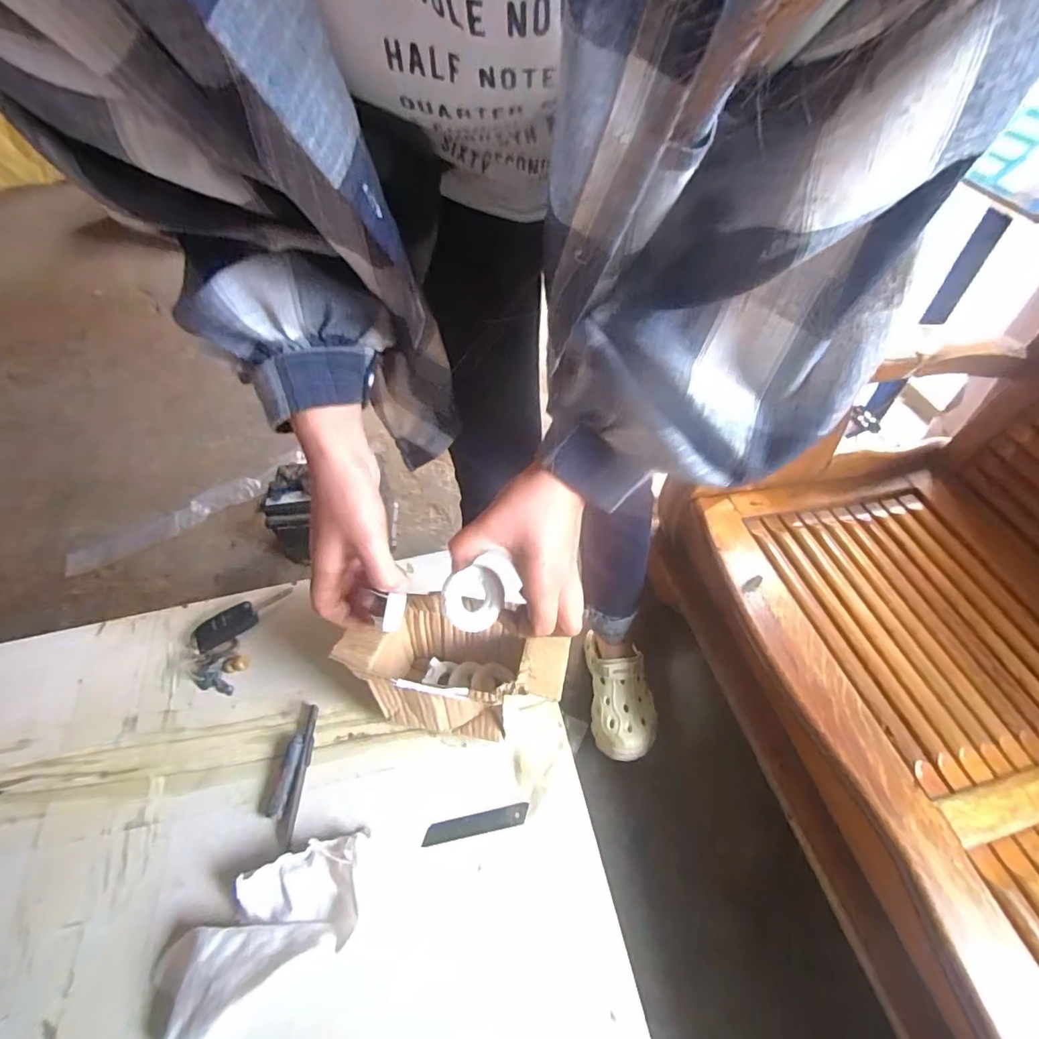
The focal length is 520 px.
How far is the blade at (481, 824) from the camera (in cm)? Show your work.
Opposite edges: (423, 837), (527, 812)
True size ≈ 9.8 cm
Size in pixels = √((527 - 423)² + (837 - 812)²) = 107 px
Depth = focal length × true size / size in pixels = 520 × 9.8 / 107 = 47.6 cm
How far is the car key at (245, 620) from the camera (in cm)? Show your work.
Opposite edges: (189, 642), (292, 591)
True size ≈ 13.3 cm
Size in pixels = √((292 - 189)² + (642 - 591)²) = 115 px
Depth = focal length × true size / size in pixels = 520 × 13.3 / 115 = 60.1 cm
